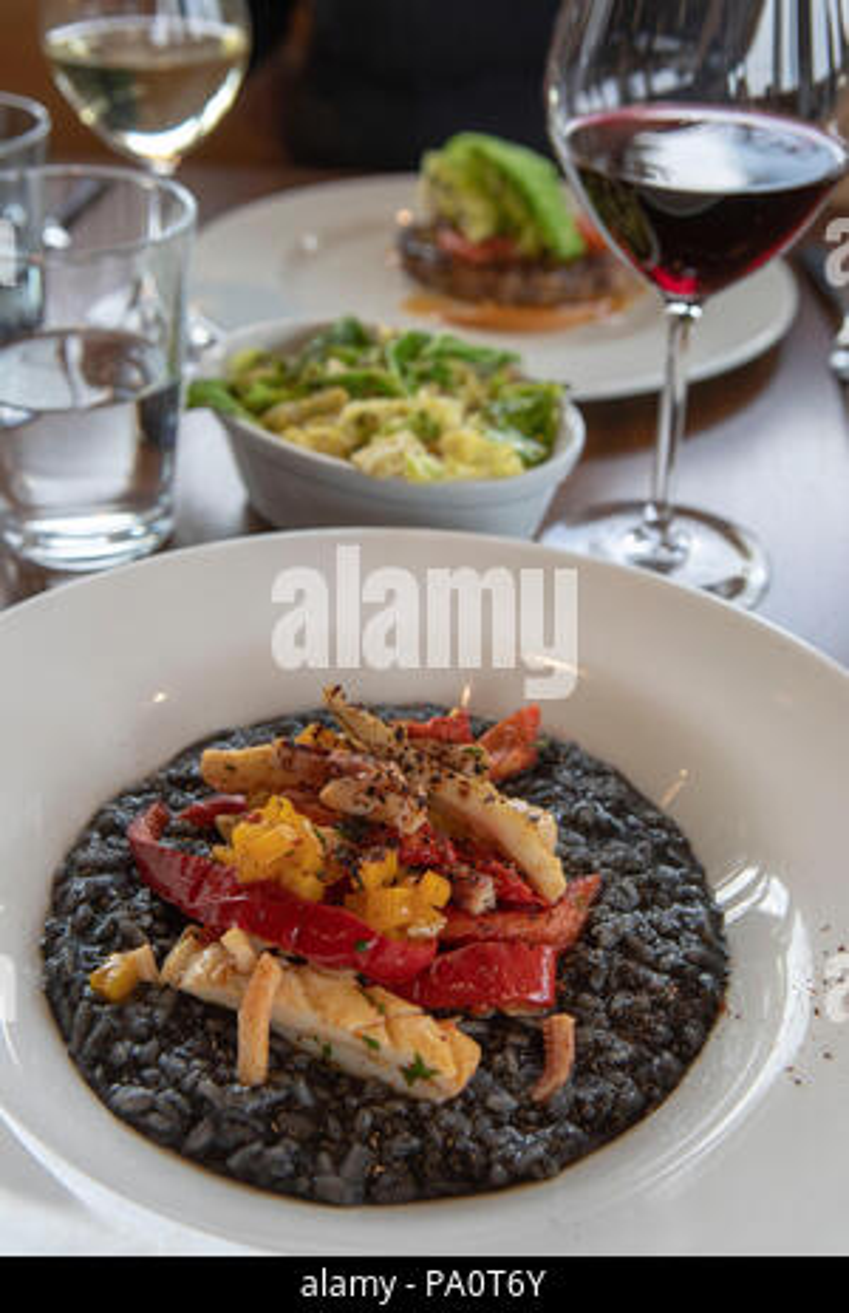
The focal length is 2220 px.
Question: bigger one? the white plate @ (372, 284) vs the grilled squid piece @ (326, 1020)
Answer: the white plate

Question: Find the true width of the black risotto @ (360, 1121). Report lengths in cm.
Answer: approx. 17.2 centimeters

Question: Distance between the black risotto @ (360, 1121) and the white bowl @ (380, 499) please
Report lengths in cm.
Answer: approx. 27.0 centimeters

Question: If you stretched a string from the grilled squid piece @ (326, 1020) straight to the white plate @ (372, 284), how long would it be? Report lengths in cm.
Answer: approx. 52.4 centimeters

